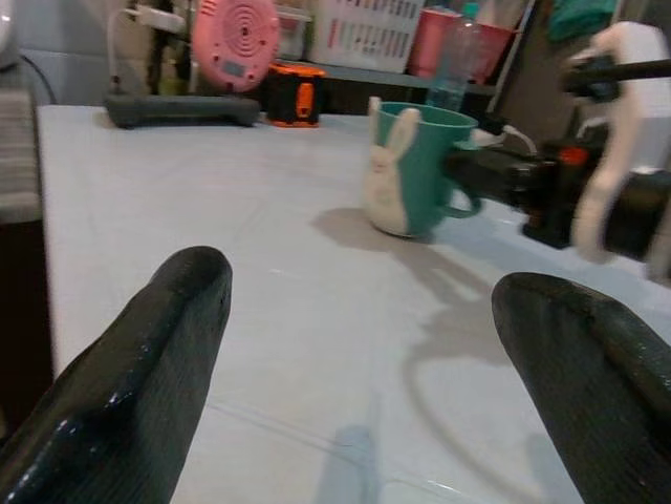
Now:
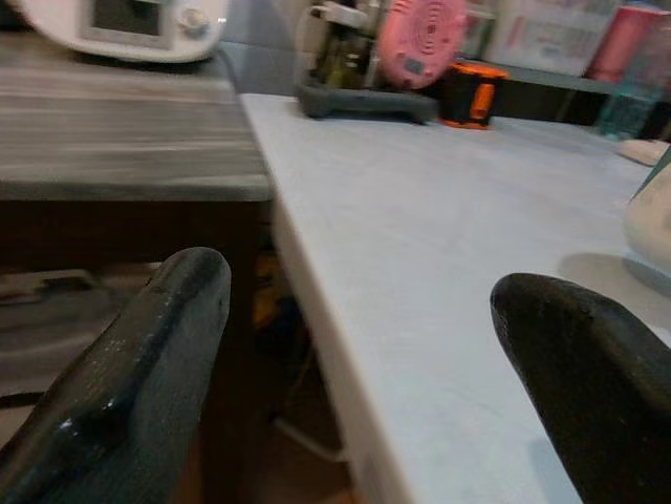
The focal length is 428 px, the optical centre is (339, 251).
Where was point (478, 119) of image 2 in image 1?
[304, 117]
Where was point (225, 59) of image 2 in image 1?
[37, 69]
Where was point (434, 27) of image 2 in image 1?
[248, 30]
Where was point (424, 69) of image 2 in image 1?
[245, 72]
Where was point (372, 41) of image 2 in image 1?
[188, 45]
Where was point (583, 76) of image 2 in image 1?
[404, 72]
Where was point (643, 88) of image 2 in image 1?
[453, 82]
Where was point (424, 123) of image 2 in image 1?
[251, 125]
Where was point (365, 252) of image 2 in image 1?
[132, 261]
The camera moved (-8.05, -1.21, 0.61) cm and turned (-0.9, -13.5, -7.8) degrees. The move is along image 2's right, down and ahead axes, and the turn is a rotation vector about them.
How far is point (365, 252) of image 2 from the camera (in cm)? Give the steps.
Match in image 1: (132, 261)
Lens distortion: small
With the camera's turn undone = (132, 261) rotated by (0.9, 13.5, 7.8) degrees = (246, 234)
Disparity in x = 246 − 365 = -119 px
Pixels from centre = 246 − 339 = -93 px
Depth = (focal length × move right − pixels from centre × move ahead) ÷ disparity = (428 × (-8.05) − (-93) × 0.61) ÷ (-119) = (-3445.4 − (-56.73)) ÷ (-119) = -3388.67 ÷ (-119) = 28.5 cm
